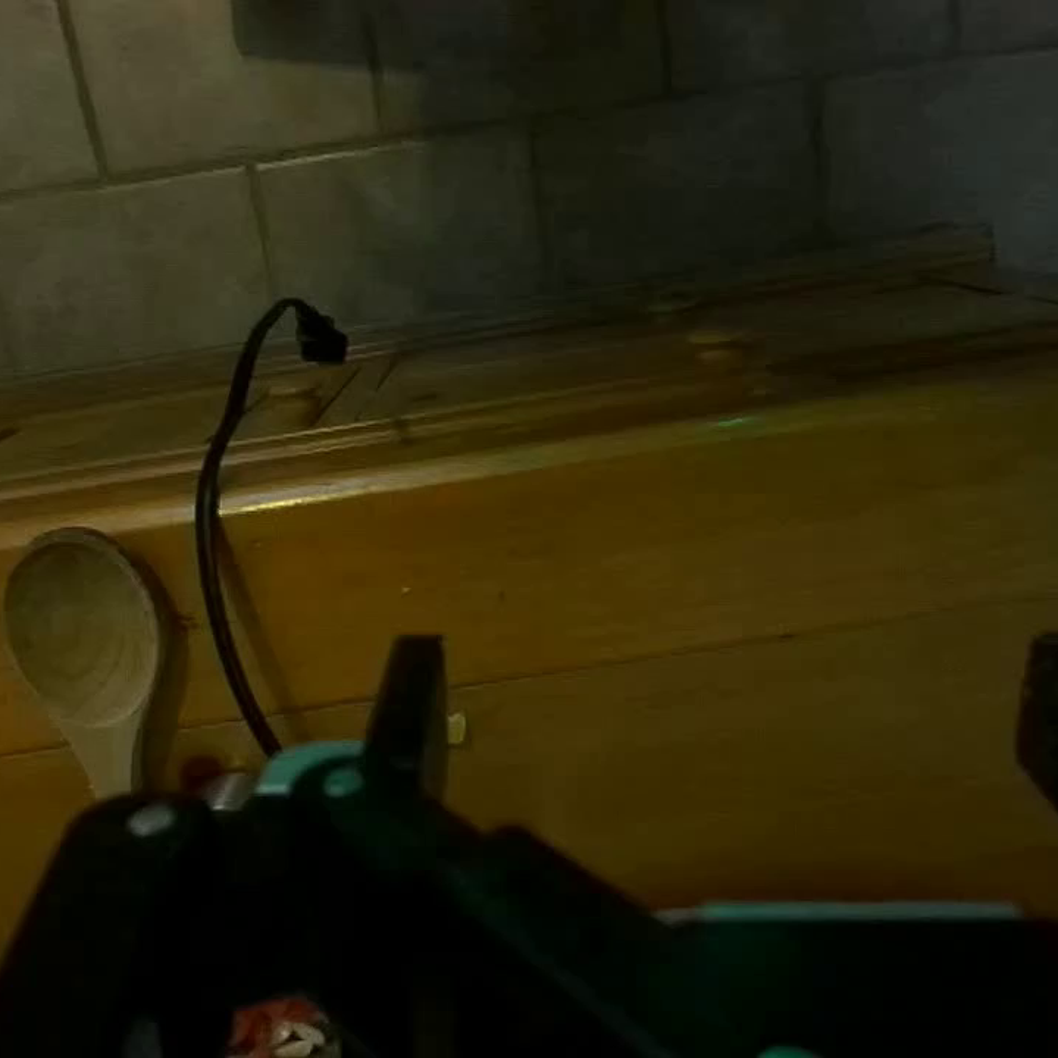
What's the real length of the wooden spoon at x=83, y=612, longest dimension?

Probably 7.7cm.

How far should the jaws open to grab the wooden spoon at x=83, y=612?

I'd say 5.3cm.

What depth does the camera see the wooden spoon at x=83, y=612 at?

Maybe 38.9cm.

